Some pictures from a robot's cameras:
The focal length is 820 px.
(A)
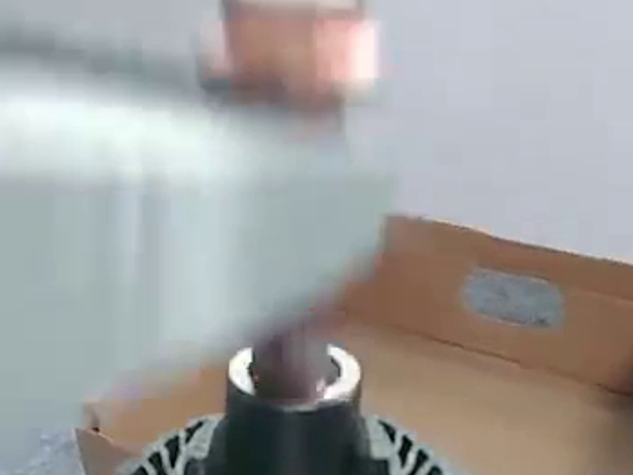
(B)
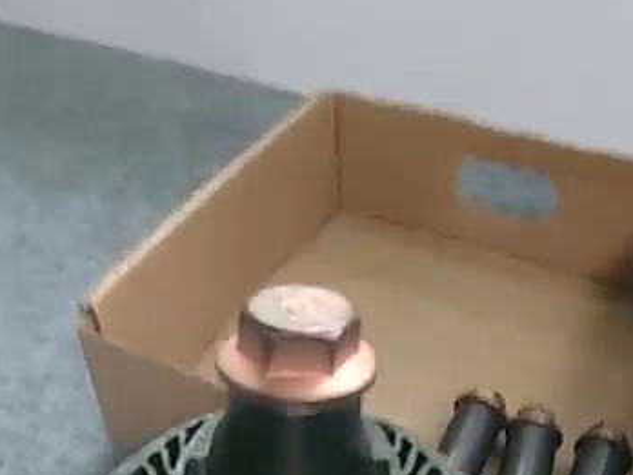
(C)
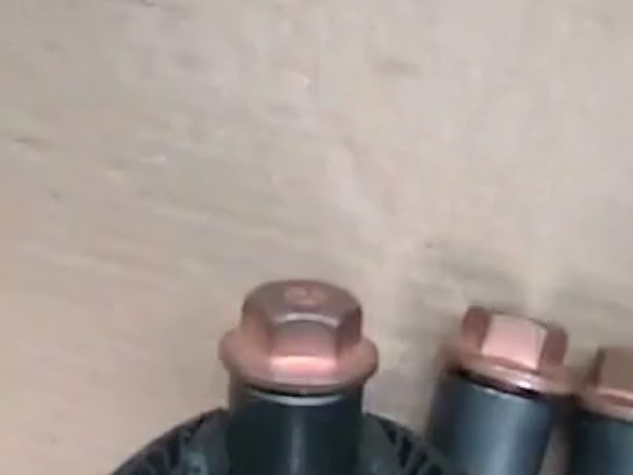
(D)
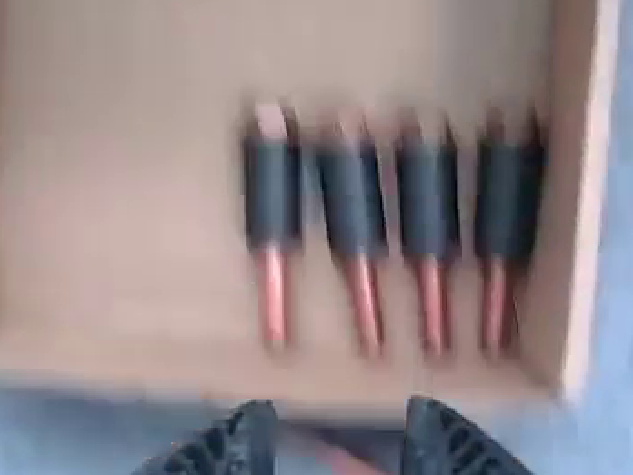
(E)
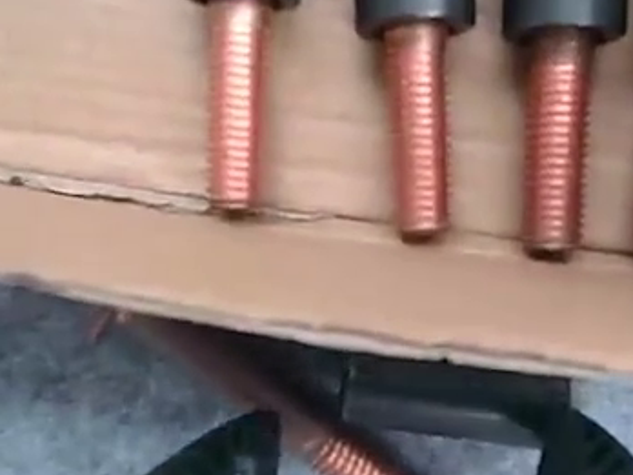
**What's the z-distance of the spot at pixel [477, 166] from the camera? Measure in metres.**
around 0.124 m

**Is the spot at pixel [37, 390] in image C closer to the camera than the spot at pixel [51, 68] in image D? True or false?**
true

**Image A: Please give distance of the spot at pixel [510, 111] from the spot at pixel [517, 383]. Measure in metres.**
around 0.171 m

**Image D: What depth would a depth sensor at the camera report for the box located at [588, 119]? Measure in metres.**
around 0.188 m

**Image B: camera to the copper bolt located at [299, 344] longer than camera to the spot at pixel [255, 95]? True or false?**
false

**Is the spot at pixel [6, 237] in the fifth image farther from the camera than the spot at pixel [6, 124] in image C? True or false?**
false

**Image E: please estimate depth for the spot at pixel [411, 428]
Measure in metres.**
around 0.120 m

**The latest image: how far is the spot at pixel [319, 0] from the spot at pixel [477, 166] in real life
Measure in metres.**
around 0.034 m

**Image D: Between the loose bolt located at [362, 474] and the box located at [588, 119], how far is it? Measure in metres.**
around 0.133 m

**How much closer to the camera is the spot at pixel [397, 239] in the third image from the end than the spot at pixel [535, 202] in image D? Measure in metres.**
0.092 m

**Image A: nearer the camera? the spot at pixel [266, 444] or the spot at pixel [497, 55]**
the spot at pixel [266, 444]

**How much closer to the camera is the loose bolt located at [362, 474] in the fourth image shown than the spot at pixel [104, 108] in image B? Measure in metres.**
0.309 m

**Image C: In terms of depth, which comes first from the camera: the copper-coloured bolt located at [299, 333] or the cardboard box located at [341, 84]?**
the copper-coloured bolt

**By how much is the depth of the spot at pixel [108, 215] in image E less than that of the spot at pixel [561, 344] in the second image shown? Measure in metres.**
0.244 m

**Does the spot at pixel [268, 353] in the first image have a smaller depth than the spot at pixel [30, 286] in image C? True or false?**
true

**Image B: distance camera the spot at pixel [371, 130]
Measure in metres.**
around 0.407 m

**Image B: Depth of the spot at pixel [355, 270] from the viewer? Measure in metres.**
around 0.406 m

